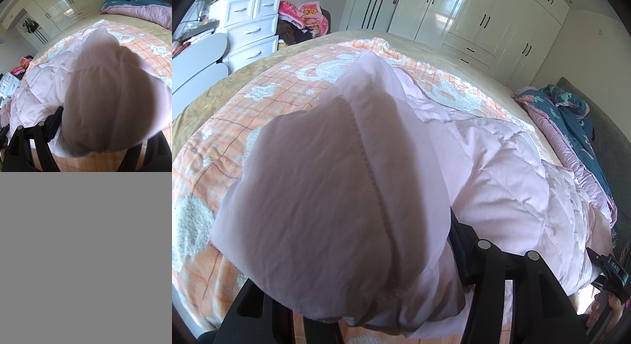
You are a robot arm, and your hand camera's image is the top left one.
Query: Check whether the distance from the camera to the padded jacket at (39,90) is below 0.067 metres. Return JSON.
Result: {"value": false}
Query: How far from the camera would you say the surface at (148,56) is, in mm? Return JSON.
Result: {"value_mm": 153}
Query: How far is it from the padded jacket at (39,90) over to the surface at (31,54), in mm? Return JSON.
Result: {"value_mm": 3253}
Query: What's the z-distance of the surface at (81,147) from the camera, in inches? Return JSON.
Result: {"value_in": 2.5}
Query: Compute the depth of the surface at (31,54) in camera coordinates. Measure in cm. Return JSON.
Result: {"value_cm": 241.9}
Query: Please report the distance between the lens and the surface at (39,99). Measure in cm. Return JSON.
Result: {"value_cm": 13.1}
